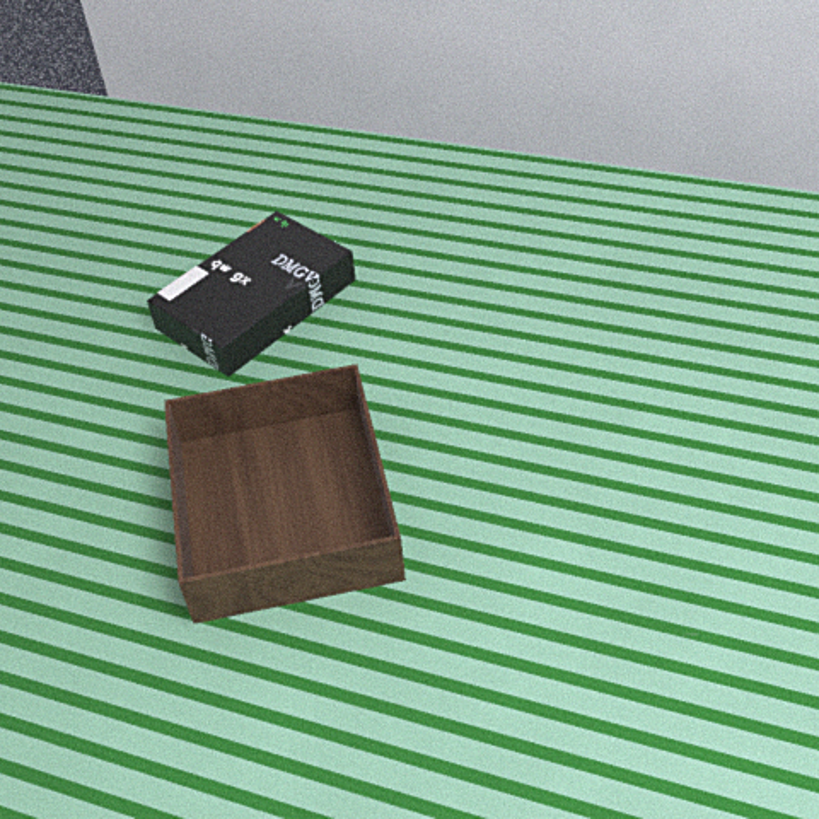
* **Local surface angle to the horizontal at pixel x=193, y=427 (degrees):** 90
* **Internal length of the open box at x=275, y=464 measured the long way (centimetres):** 10.9
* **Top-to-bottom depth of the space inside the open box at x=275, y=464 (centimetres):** 3.1
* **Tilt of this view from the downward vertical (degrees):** 43
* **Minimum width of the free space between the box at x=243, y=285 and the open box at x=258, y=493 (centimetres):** 4.1
